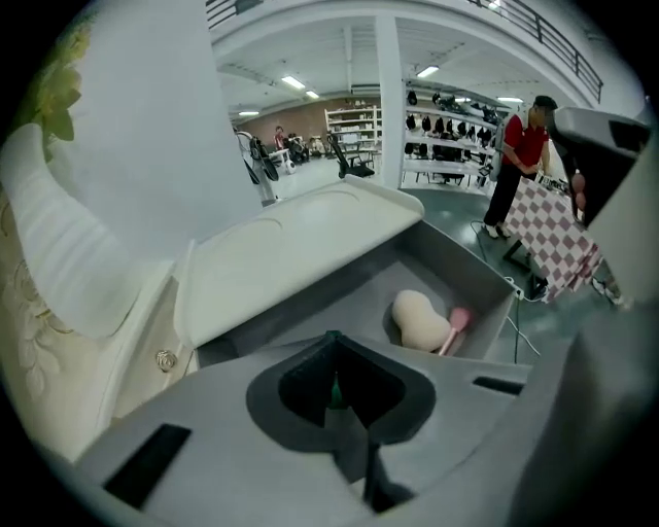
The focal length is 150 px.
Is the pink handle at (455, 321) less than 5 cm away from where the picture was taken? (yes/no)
no

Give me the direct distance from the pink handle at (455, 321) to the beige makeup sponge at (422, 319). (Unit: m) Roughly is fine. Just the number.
0.05

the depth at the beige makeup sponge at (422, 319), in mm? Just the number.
106

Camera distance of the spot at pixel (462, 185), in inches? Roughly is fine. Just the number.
83

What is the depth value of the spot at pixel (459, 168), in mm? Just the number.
1806

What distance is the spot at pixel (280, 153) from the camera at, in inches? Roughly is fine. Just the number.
151

